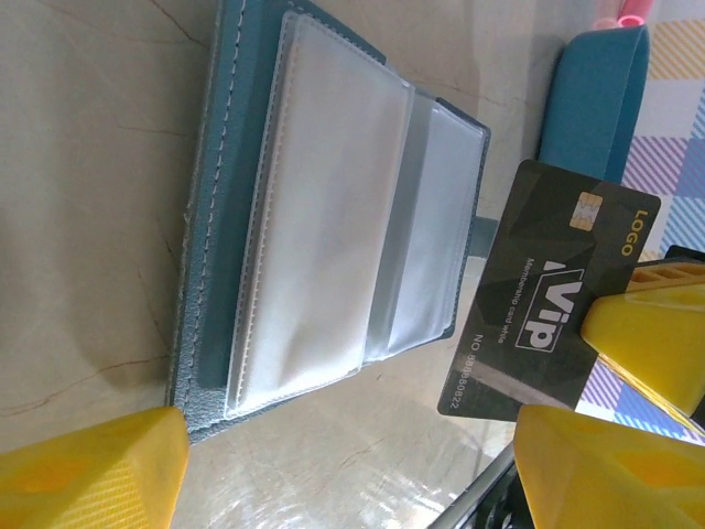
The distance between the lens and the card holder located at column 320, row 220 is 114 mm.
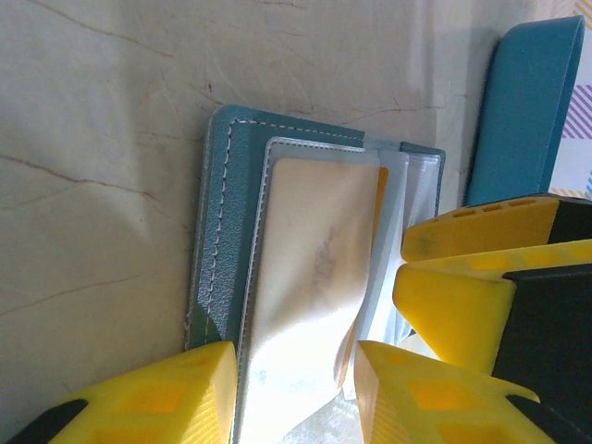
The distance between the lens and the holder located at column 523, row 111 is 229 mm.
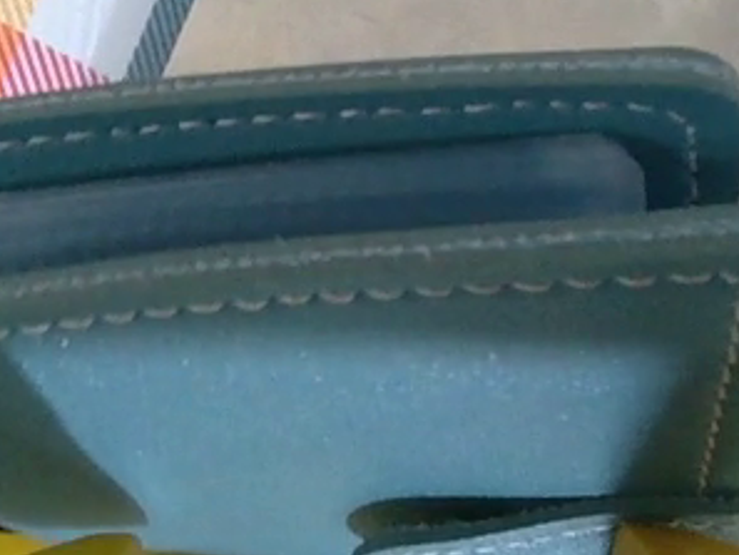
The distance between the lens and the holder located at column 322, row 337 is 65 mm.
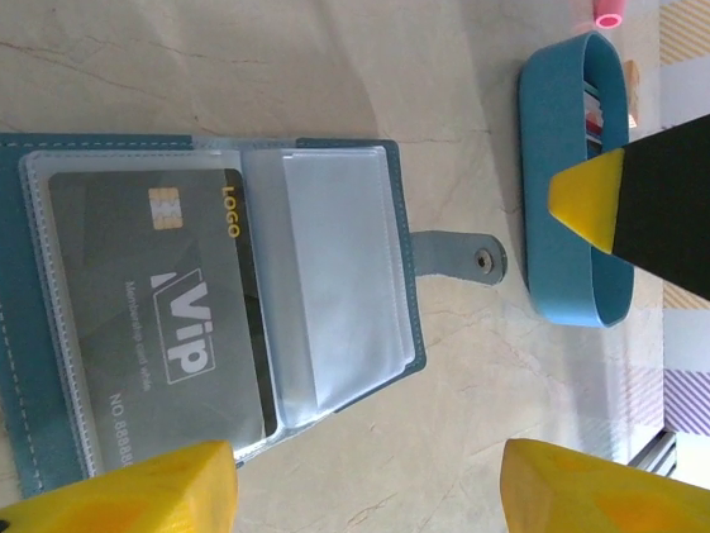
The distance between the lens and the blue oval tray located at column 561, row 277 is 305 mm.
